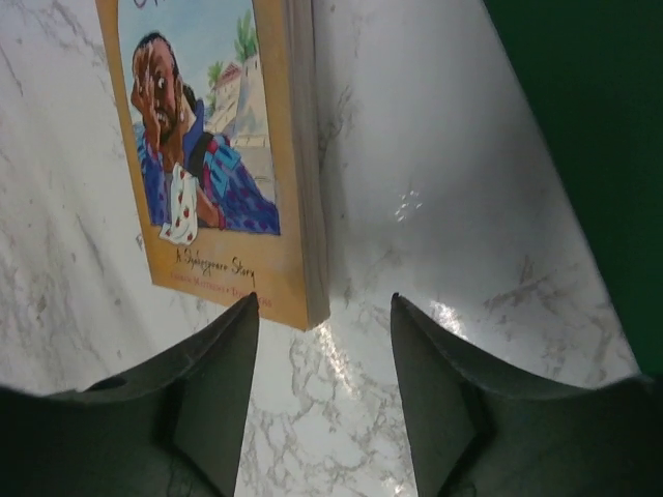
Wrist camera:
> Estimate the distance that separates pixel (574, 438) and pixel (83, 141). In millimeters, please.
Approximately 287 millimeters.
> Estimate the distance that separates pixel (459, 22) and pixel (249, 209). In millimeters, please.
Approximately 103 millimeters.
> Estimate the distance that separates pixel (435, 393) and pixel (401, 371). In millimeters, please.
Approximately 41 millimeters.
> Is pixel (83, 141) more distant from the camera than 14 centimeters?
Yes.
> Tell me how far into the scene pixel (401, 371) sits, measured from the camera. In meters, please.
Approximately 0.129 meters.
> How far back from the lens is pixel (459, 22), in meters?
Approximately 0.129 meters.
